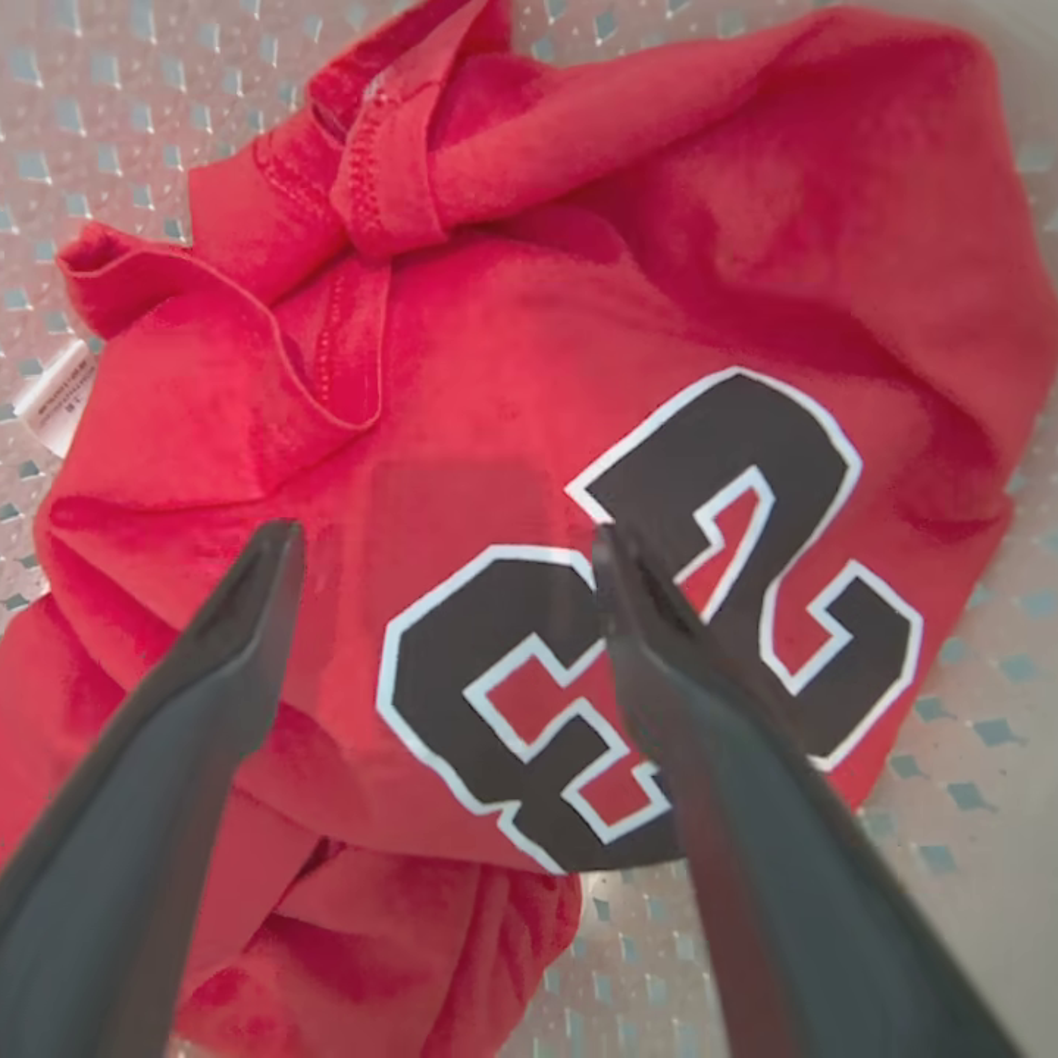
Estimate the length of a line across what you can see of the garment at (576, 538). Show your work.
Actual span ≈ 18.5 cm
Opposite edges: (86, 416), (947, 631)
Apparent span = √((947 - 86)² + (631 - 416)²) = 887 px
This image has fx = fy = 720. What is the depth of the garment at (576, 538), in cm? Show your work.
Depth = focal length · actual span / apparent span = 720 · 18.5 / 887 = 15.0 cm
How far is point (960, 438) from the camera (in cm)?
13.3
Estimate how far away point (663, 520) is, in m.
0.132
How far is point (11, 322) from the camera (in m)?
0.156
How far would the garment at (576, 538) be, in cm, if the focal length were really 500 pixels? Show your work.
Depth = focal length · actual span / apparent span = 500 · 18.5 / 887 = 10.4 cm
